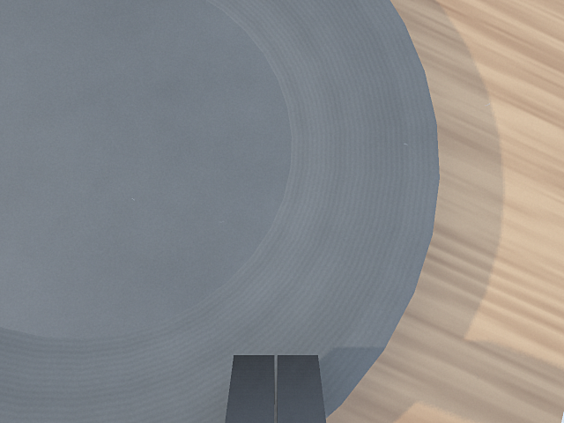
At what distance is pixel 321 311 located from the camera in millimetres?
168

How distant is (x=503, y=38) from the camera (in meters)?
0.228

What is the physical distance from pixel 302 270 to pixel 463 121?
4.10 inches

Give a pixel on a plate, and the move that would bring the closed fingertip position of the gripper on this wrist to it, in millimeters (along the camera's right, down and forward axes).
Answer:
(204, 199), offset (-28, -54, 39)

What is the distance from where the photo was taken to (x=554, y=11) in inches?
9.35

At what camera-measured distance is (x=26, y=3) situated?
0.634ft

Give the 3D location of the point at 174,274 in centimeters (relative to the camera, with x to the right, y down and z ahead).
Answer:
(-3.9, 2.3, 17.3)

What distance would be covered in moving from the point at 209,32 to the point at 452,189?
0.406ft

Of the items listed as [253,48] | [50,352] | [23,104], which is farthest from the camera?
[253,48]

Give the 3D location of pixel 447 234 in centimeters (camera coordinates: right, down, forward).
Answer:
(6.9, 1.0, 19.7)

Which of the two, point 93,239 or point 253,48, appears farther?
point 253,48

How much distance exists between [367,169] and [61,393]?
0.437 ft

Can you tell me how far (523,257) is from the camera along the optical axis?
0.654 ft

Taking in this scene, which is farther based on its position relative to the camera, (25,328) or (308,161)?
(308,161)

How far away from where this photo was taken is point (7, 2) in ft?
0.630

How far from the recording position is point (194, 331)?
0.546 feet

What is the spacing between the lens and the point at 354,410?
0.570 ft

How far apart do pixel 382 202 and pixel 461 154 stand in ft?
0.175
